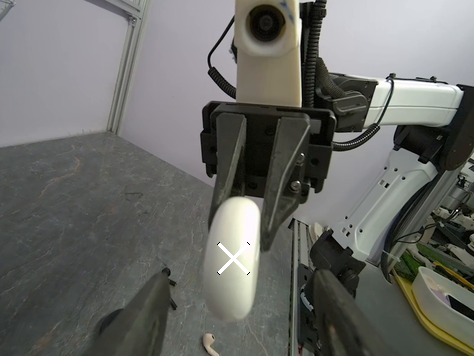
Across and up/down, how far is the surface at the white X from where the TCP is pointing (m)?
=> left 0.001, up 0.017
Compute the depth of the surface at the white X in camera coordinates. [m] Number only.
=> 0.086
